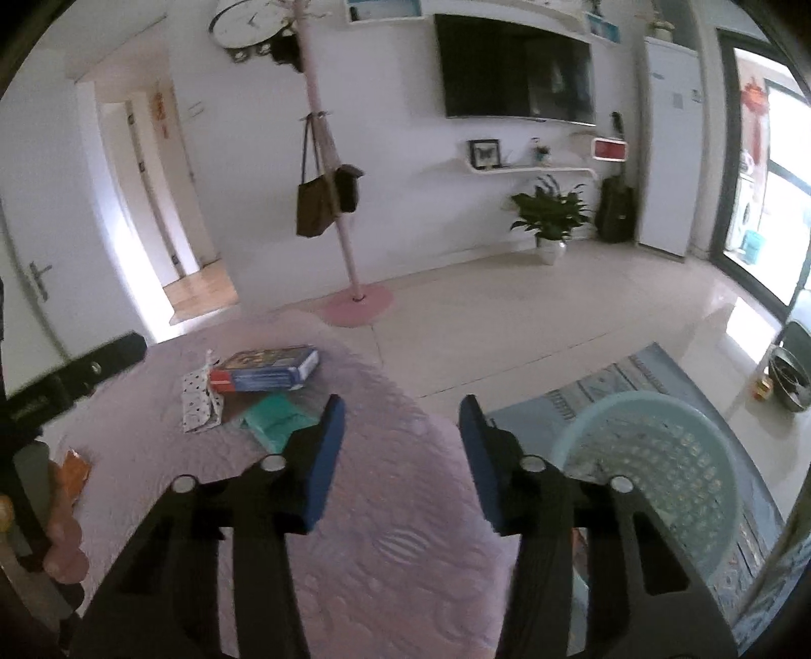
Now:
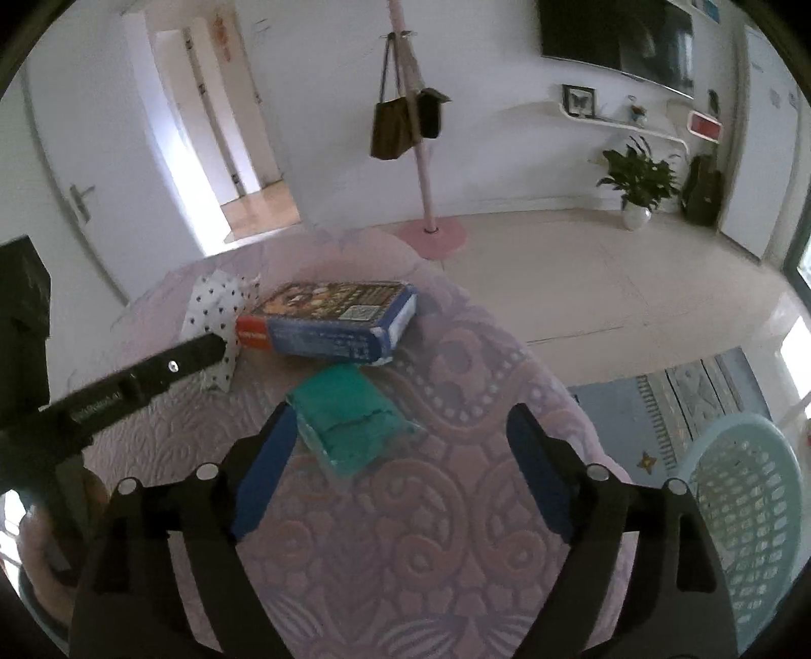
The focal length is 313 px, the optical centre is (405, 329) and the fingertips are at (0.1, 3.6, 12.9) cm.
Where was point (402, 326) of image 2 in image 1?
[309, 369]
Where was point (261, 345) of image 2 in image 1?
[227, 388]
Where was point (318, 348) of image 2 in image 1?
[260, 383]
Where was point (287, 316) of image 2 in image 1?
[241, 368]
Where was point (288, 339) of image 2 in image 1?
[243, 381]
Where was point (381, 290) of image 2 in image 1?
[295, 350]
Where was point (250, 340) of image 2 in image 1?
[219, 385]
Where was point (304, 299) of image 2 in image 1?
[250, 359]
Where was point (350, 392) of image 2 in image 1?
[279, 407]
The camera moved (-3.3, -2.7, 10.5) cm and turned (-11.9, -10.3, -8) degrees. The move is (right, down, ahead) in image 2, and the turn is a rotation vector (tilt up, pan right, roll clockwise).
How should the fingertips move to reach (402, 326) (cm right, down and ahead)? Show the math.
Match in image 1: (309, 369)
Lens distortion: too large to triangulate
Depth ≈ 15.8 cm
Right of the camera = (x - centre x) · depth / focal length = (402 - 405) · 15.8 / 313 = -0.2 cm
Down from the camera = (y - centre y) · depth / focal length = (326 - 329) · 15.8 / 313 = -0.2 cm
Offset = (right, down, depth) - fingertips = (-0.2, -0.2, 15.8) - (0.1, 3.6, 12.9) = (-0.3, -3.8, 2.9) cm
Between the fingers? no
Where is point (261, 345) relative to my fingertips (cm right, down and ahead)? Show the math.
Match in image 1: (227, 388)
Lens distortion: too large to triangulate
Depth ≈ 15.0 cm
Right of the camera ≈ -7.4 cm
Down from the camera ≈ 0.8 cm
Offset = (right, down, depth) - fingertips = (-7.4, 0.8, 15.0) - (0.1, 3.6, 12.9) = (-7.5, -2.8, 2.1) cm
Between the fingers? no
